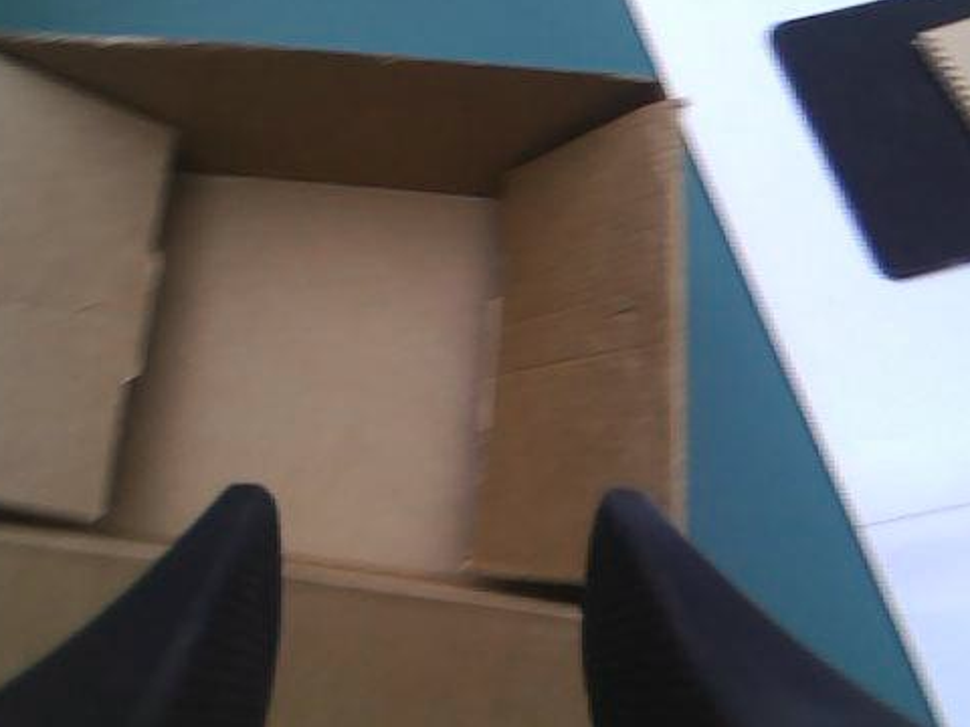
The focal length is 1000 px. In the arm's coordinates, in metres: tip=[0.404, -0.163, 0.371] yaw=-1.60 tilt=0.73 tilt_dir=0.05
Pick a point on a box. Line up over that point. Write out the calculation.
Box: at (326, 362)
Going straight down, the gripper lands at: (466, 643)
Error right in the image: about -0.063 m
Error up in the image: about 0.117 m
Image right, in the arm's axes = (cos(yaw), sin(yaw)) = (cos(-1.60), sin(-1.60)) = (-0.029, -1.000)
Image up, in the arm's axes = (-sin(yaw), cos(yaw)) = (1.000, -0.029)
Move = error right * image right + error up * image up = -0.063 * (-0.029, -1.000) + 0.117 * (1.000, -0.029) = (0.119, 0.060) m
Goal = tip + move = (0.404, -0.163) + (0.119, 0.060) = (0.523, -0.103) m
Distance to move = sqrt(0.119^2 + 0.060^2) = 0.133 m
Lined up before the move (within 0.02 m)? 0.133 >= 0.02, so no
